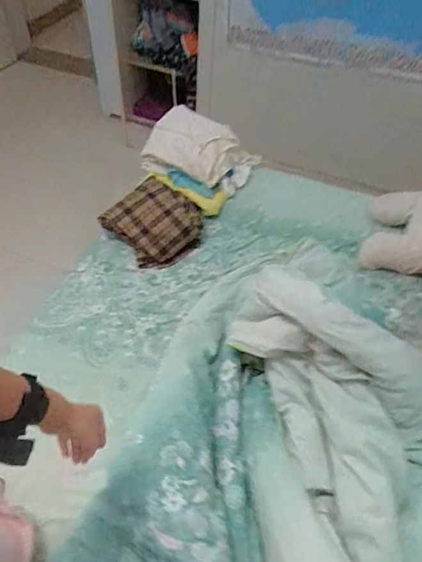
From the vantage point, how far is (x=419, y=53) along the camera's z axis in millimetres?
1693

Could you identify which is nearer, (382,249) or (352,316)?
(352,316)

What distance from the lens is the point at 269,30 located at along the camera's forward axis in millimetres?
1932

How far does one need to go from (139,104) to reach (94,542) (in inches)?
88.36

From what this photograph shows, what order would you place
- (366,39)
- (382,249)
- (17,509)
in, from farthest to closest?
(366,39) > (382,249) > (17,509)

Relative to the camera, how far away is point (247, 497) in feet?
2.53

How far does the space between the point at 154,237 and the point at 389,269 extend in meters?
0.66

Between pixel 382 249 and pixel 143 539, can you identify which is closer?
pixel 143 539

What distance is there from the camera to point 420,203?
49.26 inches

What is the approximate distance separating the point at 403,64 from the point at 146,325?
4.980 ft

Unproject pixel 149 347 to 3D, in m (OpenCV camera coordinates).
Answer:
(-0.147, 0.158, 1.020)

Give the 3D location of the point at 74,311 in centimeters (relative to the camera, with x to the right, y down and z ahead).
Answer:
(-34.3, 7.6, 107.5)

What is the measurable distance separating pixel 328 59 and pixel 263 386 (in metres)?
1.54

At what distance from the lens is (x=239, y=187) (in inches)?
54.30

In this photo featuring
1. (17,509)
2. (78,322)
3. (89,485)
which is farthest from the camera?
(78,322)

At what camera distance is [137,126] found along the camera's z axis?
240.8cm

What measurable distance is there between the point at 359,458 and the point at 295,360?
208 mm

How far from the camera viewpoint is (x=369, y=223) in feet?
4.36

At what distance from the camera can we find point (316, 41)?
1780 millimetres

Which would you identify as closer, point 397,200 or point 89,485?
point 89,485

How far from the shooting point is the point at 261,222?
1.33m

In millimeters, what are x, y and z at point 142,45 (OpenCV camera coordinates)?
(-390, -1336, 2424)

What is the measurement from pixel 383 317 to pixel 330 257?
23.1 cm
